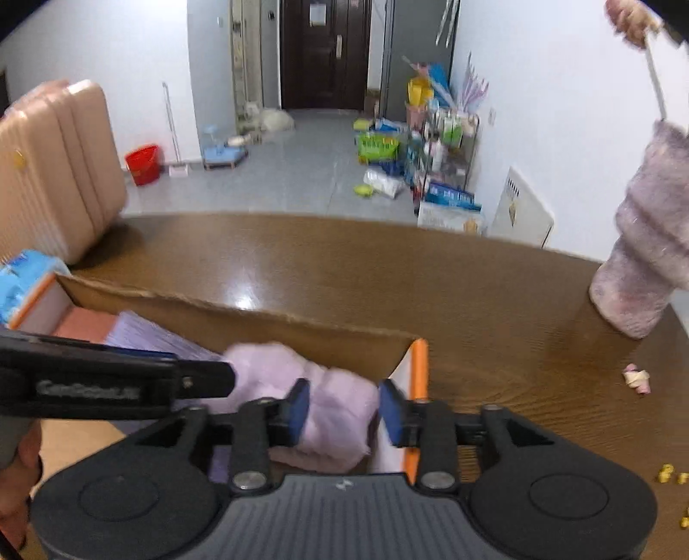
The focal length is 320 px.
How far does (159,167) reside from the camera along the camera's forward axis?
238.3 centimetres

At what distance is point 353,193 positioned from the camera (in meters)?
2.06

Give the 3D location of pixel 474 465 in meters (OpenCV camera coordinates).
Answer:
(0.083, 0.100, 0.177)

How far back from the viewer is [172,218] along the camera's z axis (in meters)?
0.39

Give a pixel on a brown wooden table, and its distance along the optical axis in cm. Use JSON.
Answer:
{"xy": [387, 267], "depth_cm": 32.5}

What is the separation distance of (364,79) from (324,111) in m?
0.73

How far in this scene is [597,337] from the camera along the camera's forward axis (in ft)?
0.88

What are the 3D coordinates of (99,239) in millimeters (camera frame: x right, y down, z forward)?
(-357, -103, 353)

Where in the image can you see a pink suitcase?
[51, 172]

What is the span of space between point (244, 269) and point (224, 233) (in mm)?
81

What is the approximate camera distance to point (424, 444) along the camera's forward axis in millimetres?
73

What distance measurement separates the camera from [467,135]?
1.45 meters

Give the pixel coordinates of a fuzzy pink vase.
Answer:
[641, 258]

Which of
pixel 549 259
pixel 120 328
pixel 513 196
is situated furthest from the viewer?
pixel 513 196

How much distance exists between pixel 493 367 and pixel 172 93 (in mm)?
2848

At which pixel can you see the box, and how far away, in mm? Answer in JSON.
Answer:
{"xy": [240, 318], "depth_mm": 192}

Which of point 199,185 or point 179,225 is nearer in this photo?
point 179,225

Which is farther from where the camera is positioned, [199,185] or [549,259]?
[199,185]

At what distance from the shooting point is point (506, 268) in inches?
13.24

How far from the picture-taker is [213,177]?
2293 millimetres

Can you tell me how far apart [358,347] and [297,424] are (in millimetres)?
94
